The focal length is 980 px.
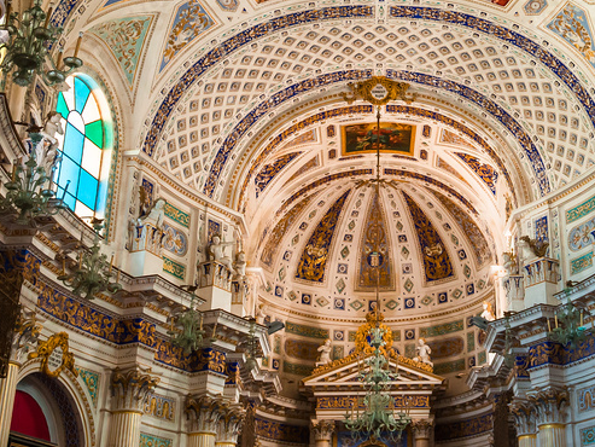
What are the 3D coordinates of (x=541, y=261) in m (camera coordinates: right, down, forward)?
(5.05, 0.80, 20.12)

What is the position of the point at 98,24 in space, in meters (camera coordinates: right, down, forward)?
(-3.40, -3.41, 16.90)

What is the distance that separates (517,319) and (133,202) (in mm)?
8049

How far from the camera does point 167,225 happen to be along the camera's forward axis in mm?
19629

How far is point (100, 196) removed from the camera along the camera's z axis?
59.8 feet

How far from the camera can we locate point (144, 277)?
17.6 m

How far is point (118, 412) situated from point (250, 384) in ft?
19.9

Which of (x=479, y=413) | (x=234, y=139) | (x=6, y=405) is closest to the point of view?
(x=6, y=405)

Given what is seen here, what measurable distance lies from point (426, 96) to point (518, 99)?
2.16 meters

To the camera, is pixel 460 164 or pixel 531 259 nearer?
pixel 531 259

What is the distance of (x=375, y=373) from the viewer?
76.5 ft

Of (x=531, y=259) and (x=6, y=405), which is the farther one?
(x=531, y=259)

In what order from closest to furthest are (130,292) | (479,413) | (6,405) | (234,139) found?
(6,405), (130,292), (234,139), (479,413)

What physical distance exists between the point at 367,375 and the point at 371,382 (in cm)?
34

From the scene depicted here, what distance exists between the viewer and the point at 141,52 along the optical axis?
18088 millimetres

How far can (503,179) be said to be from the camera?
73.9ft

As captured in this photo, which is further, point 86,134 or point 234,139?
point 234,139

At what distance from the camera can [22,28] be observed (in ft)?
39.0

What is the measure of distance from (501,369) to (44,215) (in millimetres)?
11691

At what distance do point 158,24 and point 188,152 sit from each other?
3.20m

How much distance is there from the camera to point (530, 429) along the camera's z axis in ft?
64.7

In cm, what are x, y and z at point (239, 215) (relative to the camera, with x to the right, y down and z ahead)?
(-125, -19, 2162)

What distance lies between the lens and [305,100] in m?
21.6
